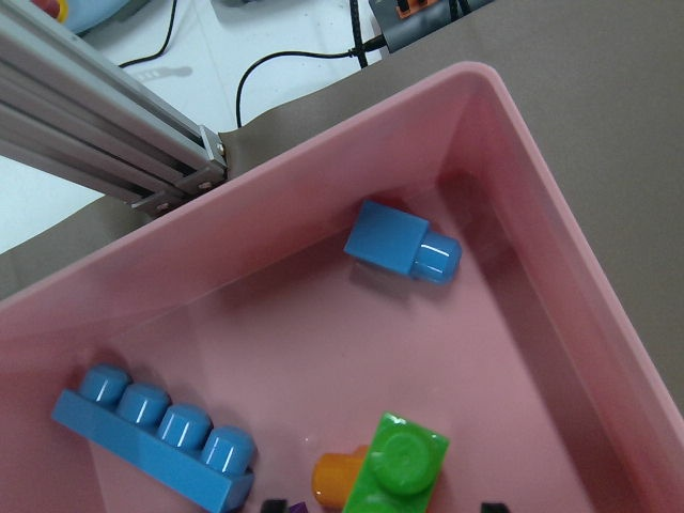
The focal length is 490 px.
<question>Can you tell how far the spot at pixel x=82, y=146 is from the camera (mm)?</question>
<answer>The range from the camera to the spot at pixel x=82, y=146 is 248mm.</answer>
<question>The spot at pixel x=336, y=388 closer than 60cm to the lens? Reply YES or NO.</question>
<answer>YES</answer>
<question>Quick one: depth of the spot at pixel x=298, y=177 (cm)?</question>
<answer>Measured from the camera, the spot at pixel x=298, y=177 is 22.9cm away.</answer>
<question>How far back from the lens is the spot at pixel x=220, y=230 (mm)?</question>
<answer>The distance from the camera to the spot at pixel x=220, y=230 is 248mm.</answer>
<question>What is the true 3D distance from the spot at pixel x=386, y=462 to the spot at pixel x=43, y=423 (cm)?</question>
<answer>The real-world distance between the spot at pixel x=386, y=462 and the spot at pixel x=43, y=423 is approximately 22.1cm.</answer>
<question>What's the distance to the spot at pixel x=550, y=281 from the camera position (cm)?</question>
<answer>From the viewpoint of this photo, the spot at pixel x=550, y=281 is 24.0cm away.</answer>
